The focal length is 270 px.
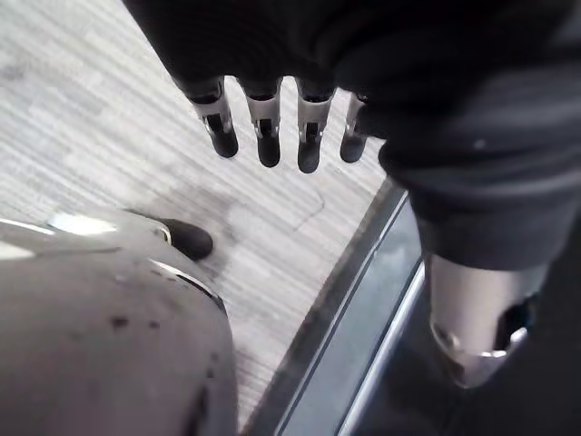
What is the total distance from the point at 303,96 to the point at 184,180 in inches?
18.49

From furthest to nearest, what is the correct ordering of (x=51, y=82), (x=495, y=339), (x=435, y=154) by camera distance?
1. (x=51, y=82)
2. (x=495, y=339)
3. (x=435, y=154)

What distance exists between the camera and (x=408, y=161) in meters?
0.066

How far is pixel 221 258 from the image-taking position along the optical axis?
54.3cm

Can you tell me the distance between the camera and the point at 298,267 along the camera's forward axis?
58.1 centimetres

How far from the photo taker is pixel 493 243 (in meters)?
0.066

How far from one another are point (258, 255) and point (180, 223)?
16.1 centimetres

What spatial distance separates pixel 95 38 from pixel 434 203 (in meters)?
0.667

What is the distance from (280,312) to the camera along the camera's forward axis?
57.3cm

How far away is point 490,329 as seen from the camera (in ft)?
0.270

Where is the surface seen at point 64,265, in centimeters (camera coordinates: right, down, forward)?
(-8.4, 1.4, 9.9)

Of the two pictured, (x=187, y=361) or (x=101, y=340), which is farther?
(x=187, y=361)

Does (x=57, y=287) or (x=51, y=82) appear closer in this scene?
(x=57, y=287)

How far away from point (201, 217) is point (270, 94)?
1.463 feet

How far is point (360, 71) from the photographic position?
0.062 metres

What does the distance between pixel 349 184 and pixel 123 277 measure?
51.9cm

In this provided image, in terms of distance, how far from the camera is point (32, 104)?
46.5 centimetres

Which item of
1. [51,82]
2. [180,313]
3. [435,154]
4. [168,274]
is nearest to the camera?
[435,154]

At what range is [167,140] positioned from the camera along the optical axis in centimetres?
52.3

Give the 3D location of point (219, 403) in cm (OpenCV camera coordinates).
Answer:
(-3.1, 6.9, 10.8)

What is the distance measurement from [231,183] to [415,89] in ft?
1.703

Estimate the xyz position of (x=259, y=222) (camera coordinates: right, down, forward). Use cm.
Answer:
(-8.0, -0.6, 56.0)

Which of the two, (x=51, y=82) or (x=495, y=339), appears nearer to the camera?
(x=495, y=339)
